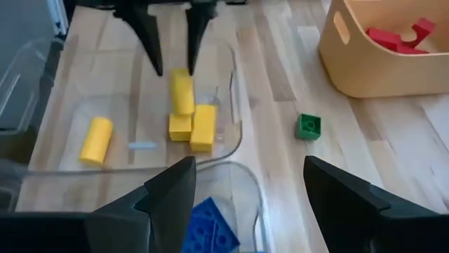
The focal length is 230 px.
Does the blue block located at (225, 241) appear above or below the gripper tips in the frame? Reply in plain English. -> The blue block located at (225, 241) appears below the gripper tips in the frame.
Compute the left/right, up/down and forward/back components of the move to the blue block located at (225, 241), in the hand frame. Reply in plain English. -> 0.5 inches to the left, 5.6 inches down and 3.4 inches forward in the hand's frame.
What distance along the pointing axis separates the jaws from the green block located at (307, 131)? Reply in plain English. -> 8.5 inches.
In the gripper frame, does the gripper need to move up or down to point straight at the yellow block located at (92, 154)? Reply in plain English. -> In gripper coordinates, pointing straight at the yellow block located at (92, 154) requires the gripper to move down.
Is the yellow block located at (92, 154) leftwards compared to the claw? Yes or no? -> yes
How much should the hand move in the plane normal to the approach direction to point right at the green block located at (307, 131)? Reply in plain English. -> To center the green block located at (307, 131) on the tool axis, the gripper moves 4.2 inches to the right and 2.6 inches down.
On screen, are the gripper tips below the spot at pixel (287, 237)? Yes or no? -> No.
